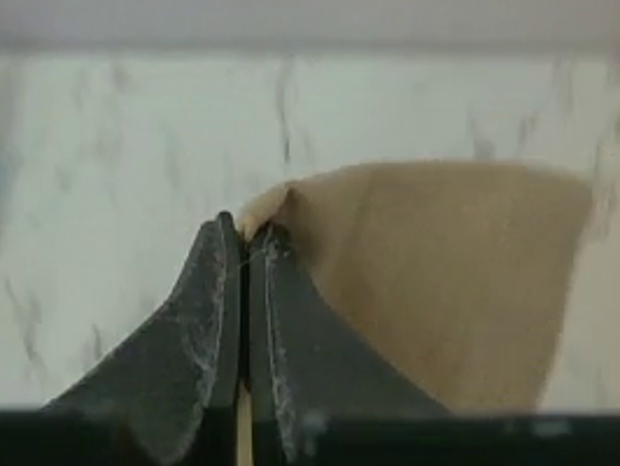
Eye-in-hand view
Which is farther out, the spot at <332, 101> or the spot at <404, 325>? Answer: the spot at <332, 101>
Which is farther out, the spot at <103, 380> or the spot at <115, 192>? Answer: the spot at <115, 192>
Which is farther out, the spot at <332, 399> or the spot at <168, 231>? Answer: the spot at <168, 231>
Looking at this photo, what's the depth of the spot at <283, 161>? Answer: 692 mm from the camera.
